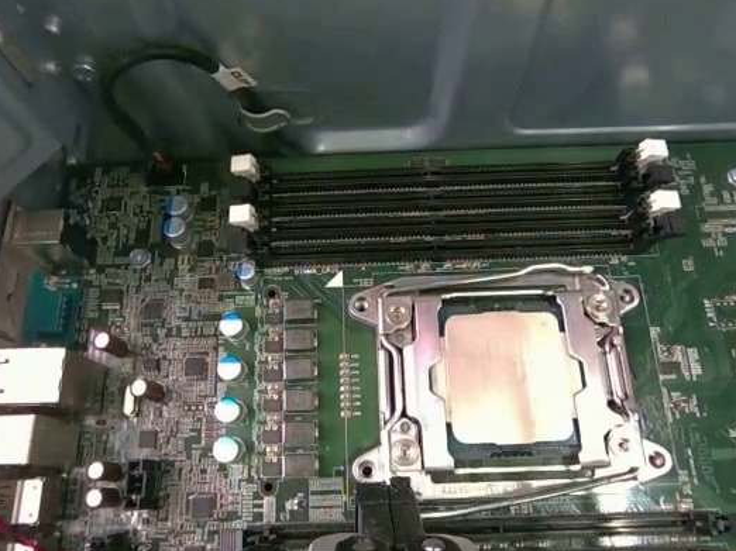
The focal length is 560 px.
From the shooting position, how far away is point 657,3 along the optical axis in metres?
0.160

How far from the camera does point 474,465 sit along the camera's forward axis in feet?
0.584

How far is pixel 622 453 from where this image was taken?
175 millimetres

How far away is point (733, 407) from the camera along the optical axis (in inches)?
7.37

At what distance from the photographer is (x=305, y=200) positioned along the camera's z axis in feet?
0.683

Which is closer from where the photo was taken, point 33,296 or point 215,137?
point 33,296

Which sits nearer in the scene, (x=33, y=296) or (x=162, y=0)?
(x=162, y=0)

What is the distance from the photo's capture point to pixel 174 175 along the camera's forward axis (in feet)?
0.713

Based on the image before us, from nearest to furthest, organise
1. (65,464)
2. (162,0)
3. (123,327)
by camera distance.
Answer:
(162,0) < (65,464) < (123,327)

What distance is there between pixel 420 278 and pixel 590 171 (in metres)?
0.077

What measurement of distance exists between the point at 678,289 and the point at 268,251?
147mm

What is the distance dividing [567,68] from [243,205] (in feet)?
0.383

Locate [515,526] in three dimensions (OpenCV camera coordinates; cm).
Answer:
(4.6, 7.8, 17.2)

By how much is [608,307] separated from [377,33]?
4.62 inches

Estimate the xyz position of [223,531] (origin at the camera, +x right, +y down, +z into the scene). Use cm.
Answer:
(-4.6, 8.1, 17.3)

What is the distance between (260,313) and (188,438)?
4.9 cm

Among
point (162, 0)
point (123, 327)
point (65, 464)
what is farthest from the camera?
point (123, 327)

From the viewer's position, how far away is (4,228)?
0.177m

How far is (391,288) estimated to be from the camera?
19.8 centimetres

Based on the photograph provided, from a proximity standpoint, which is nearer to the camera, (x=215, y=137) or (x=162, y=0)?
(x=162, y=0)

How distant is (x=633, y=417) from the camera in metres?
0.180

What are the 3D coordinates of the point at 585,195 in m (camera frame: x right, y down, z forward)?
(0.080, -0.030, 0.209)

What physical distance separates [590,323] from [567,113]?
0.253 feet
